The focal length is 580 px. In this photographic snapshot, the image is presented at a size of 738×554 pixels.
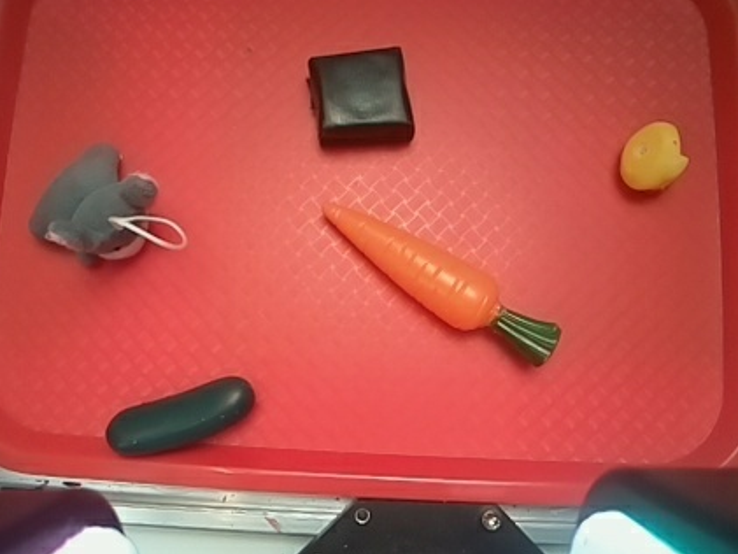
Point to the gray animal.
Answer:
[93, 204]

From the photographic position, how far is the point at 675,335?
12.93 inches

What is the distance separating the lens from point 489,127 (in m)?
0.343

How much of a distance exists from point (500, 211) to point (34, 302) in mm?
271

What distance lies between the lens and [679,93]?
351 millimetres

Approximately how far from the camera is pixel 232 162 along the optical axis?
1.098ft

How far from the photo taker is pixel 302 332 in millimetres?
321

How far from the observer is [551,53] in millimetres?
351

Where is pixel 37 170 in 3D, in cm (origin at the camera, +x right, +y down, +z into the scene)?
(-19.3, -6.3, 32.6)

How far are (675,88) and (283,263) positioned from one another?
256 millimetres

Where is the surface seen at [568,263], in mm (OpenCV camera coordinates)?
(113, -8, 332)

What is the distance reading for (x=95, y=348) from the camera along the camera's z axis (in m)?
0.313

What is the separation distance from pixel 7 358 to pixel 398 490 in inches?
9.03

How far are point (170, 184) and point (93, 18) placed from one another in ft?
0.388

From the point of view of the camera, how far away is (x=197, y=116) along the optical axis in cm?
33.8
